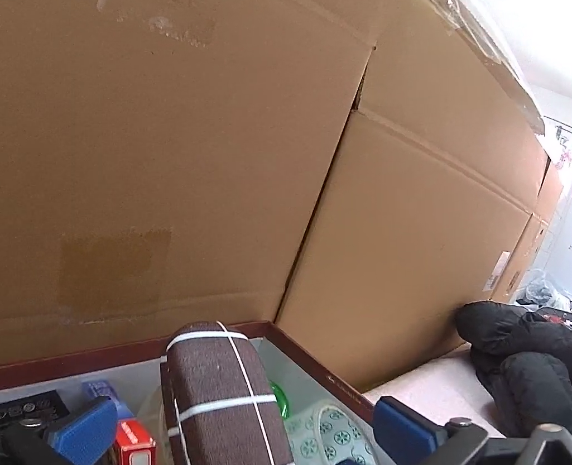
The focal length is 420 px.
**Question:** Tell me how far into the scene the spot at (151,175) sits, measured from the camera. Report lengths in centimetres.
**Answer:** The camera is 21.8cm from the spot at (151,175).

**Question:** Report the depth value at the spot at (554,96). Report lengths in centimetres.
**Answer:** Depth: 239.3cm.

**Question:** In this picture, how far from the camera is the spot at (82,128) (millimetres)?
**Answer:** Roughly 179mm.

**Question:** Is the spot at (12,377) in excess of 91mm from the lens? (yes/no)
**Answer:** yes

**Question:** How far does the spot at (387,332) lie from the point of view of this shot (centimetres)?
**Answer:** Its depth is about 52.1cm.

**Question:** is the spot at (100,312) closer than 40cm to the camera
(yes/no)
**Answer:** yes

